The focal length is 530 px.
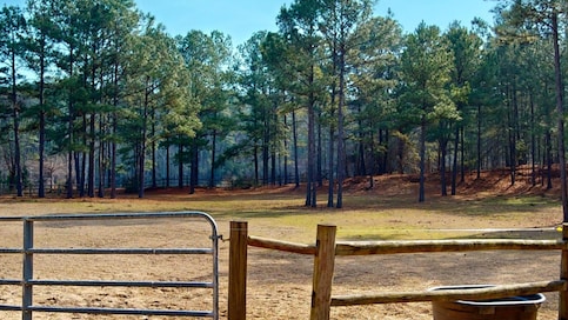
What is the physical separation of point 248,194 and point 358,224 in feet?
86.5

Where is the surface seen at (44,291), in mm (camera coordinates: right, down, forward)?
(-3390, 1854, 7338)

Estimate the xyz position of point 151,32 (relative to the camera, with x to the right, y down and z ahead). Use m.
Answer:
(-10.39, -9.98, 40.59)

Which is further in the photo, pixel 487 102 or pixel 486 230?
pixel 487 102

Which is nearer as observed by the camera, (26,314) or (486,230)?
(26,314)

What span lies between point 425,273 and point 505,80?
36312 mm

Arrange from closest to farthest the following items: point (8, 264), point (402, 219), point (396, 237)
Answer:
1. point (8, 264)
2. point (396, 237)
3. point (402, 219)

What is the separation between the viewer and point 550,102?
38.4 meters

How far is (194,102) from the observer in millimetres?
46079

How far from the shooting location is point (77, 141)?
37166 millimetres

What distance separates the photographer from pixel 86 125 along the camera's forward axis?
39376 mm

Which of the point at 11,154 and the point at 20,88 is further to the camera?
the point at 11,154

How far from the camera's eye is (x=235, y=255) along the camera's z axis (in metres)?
3.95

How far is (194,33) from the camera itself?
5558 cm

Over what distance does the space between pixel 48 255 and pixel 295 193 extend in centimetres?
3689

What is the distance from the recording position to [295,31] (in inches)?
1205

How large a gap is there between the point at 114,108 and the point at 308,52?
14.3m

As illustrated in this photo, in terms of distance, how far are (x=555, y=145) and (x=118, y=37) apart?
34745 mm

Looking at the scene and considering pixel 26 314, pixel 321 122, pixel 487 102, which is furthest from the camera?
pixel 487 102

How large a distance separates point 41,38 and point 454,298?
38.2 metres

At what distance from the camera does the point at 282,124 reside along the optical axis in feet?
178

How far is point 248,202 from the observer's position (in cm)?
3685

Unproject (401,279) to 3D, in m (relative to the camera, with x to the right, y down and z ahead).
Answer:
(2.00, 2.04, 9.26)
